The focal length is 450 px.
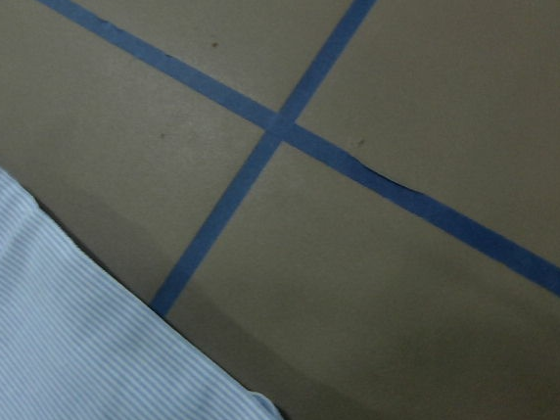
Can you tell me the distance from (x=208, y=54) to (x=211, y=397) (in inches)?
6.61

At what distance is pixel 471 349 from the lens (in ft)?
0.572

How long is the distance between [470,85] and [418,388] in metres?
0.130

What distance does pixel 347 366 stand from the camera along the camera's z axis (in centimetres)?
18.3

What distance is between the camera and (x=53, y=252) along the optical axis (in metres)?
0.217

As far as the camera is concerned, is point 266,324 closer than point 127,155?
Yes

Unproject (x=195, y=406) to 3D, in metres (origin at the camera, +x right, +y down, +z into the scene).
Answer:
(-0.036, 0.084, 0.191)

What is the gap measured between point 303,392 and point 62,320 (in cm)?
11.6

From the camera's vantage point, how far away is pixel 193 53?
0.786 feet

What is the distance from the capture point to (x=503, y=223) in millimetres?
183

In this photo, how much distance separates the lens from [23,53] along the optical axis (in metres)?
0.268

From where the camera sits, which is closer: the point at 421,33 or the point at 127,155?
the point at 421,33

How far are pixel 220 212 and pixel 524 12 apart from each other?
0.163 meters

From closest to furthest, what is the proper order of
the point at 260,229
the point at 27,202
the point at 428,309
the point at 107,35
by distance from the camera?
1. the point at 428,309
2. the point at 260,229
3. the point at 27,202
4. the point at 107,35

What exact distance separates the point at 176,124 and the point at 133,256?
6.9cm

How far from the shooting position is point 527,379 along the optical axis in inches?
6.60

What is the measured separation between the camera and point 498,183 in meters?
0.187

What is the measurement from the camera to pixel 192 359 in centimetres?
19.6

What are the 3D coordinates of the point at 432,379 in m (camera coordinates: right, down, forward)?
(0.059, 0.066, 0.175)

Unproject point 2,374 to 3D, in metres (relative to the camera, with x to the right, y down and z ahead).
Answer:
(-0.135, 0.080, 0.216)

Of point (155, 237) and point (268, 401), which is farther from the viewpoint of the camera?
point (155, 237)

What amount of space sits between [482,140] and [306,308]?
0.339ft

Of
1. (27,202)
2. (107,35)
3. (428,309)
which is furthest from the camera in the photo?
(107,35)
